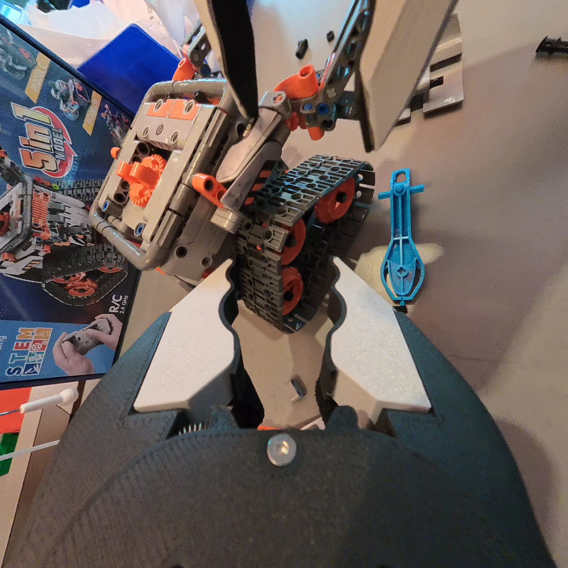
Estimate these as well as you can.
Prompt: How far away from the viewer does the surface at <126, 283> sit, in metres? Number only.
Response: 0.301

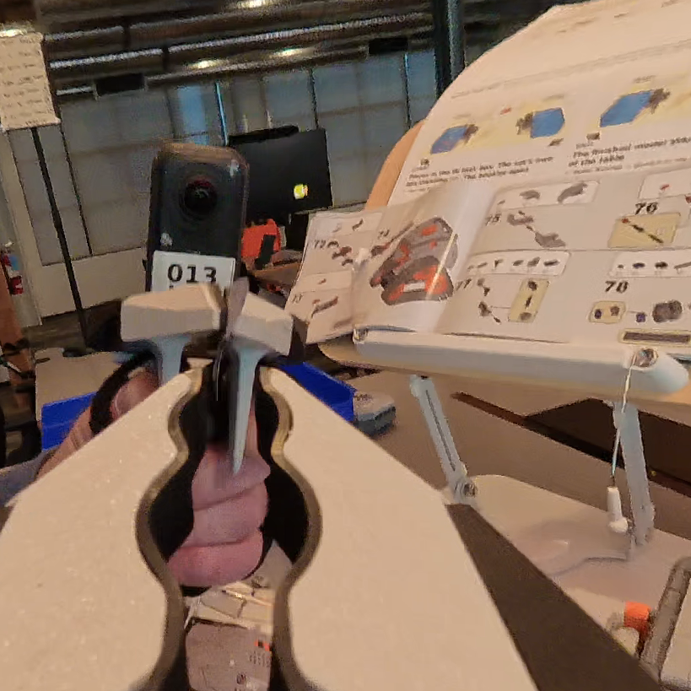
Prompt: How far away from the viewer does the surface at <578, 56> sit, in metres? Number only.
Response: 0.572

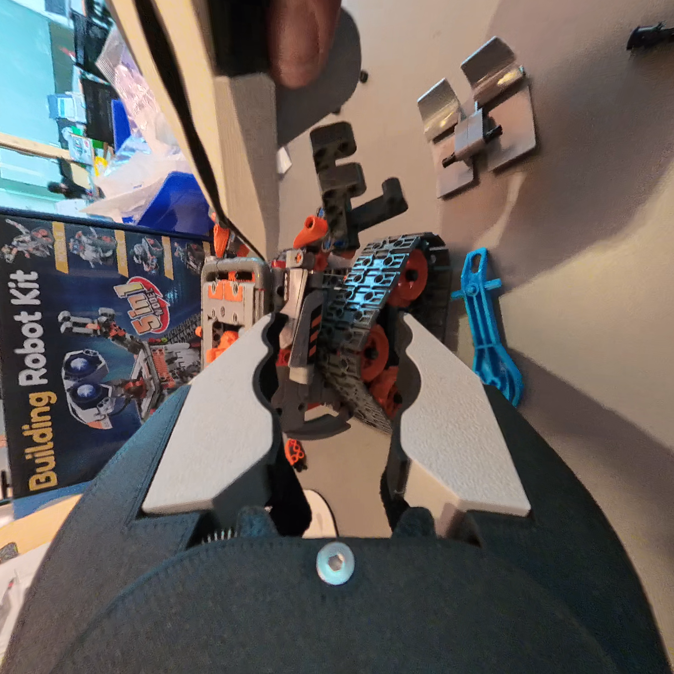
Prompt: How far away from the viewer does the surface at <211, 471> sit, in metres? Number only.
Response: 0.066

